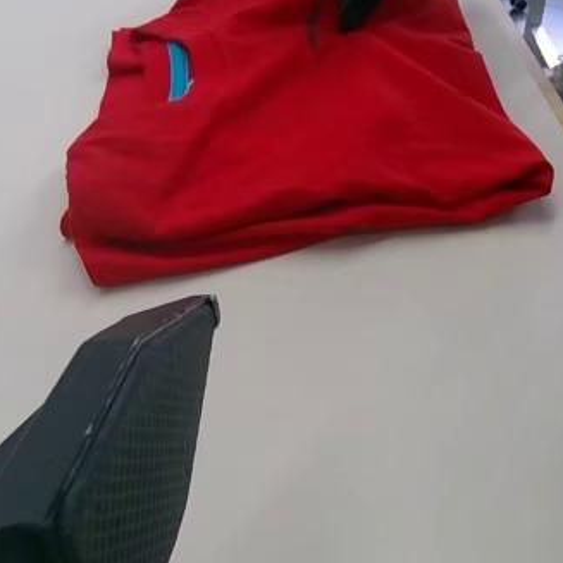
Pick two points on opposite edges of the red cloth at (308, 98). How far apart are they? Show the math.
True size: about 21.6 cm
Edge pixels: (76, 140), (484, 67)
Size in pixels = sqrt((484 - 76)^2 + (140 - 67)^2) = 414 px
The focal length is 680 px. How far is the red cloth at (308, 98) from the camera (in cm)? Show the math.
Distance = focal length * true size / size in pixels = 680 * 21.6 / 414 = 35.5 cm
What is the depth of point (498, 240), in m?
0.288
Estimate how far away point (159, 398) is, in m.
0.075
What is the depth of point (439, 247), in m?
0.285
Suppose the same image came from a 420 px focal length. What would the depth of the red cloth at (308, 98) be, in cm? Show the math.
Distance = focal length * true size / size in pixels = 420 * 21.6 / 414 = 21.9 cm
